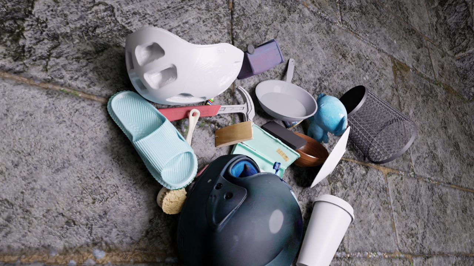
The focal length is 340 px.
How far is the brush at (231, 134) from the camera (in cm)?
91.7
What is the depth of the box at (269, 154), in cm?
97.5
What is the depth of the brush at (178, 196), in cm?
80.9
